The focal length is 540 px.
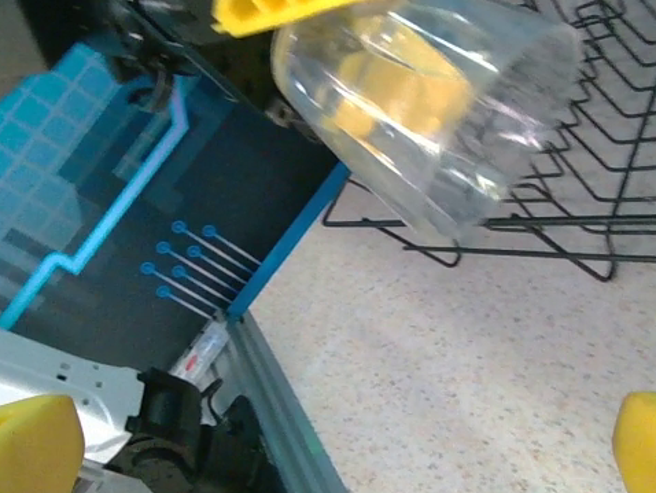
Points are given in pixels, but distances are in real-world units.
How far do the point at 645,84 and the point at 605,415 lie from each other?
0.916 feet

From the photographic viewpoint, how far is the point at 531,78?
6.09 inches

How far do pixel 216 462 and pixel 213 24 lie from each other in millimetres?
416

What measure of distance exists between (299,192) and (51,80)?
1.168 ft

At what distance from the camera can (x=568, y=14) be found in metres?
0.563

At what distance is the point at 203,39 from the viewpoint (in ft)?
0.588

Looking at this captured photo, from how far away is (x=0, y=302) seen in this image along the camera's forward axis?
0.705m

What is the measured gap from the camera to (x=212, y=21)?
0.560 ft

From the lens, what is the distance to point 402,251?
0.558m

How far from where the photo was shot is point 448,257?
1.649ft

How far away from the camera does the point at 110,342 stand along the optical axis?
0.776 meters

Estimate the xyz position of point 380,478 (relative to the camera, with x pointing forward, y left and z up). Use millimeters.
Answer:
(424, -41, -180)

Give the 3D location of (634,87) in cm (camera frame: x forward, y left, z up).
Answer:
(43.7, -25.8, 13.4)

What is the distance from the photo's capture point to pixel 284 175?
2.588ft

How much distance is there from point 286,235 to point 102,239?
25.4 centimetres

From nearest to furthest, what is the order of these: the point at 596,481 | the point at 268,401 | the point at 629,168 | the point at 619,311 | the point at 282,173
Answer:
1. the point at 596,481
2. the point at 619,311
3. the point at 629,168
4. the point at 268,401
5. the point at 282,173

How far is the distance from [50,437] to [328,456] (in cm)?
42.4

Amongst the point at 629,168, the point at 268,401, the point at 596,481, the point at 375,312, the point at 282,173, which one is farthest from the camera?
the point at 282,173

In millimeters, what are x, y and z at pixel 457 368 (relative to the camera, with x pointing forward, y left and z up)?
(425, -102, -96)

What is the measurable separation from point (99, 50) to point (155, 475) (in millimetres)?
346

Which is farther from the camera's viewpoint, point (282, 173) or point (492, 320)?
point (282, 173)

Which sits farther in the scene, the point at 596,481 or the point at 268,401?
the point at 268,401

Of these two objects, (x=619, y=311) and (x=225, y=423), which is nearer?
(x=619, y=311)
